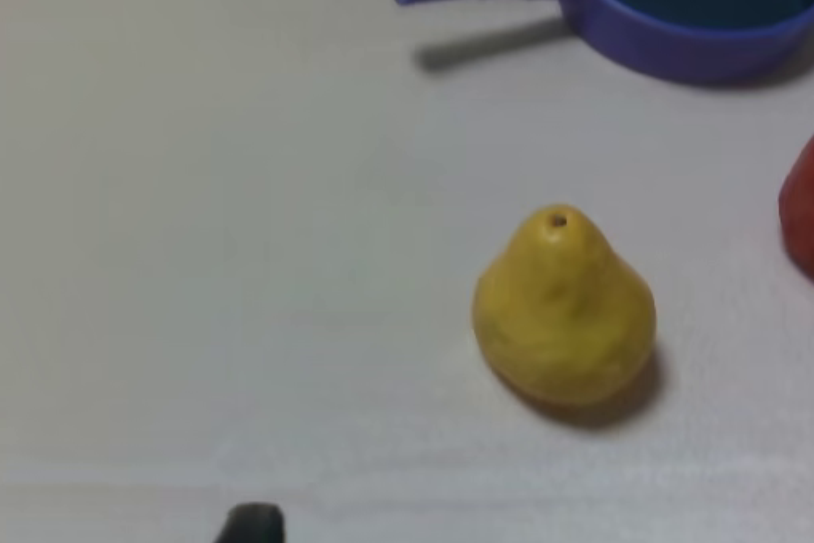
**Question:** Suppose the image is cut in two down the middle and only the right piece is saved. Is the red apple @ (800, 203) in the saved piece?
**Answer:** yes

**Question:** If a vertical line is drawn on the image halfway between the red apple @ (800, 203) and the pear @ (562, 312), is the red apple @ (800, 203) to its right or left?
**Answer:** right

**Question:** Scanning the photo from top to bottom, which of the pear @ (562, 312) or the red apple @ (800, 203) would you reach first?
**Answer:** the red apple

